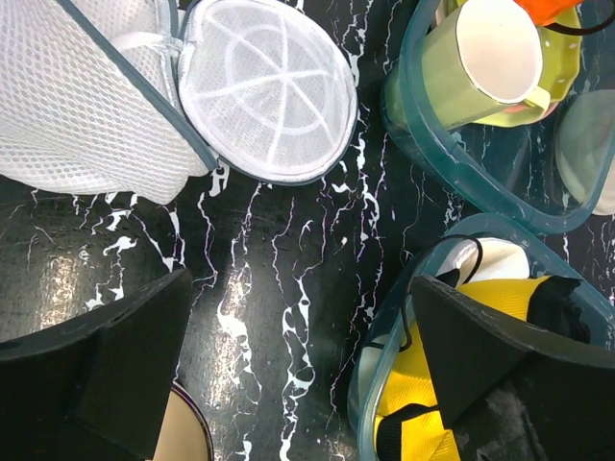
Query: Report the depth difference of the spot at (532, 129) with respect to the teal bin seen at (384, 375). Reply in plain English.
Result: It's 0.190 m deeper.
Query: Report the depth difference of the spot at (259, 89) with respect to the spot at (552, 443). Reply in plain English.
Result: It's 0.211 m deeper.
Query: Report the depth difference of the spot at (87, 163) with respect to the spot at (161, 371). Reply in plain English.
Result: It's 0.086 m deeper.
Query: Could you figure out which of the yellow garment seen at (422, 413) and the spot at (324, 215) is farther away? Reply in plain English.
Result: Probably the spot at (324, 215).
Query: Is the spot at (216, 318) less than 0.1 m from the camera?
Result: No.
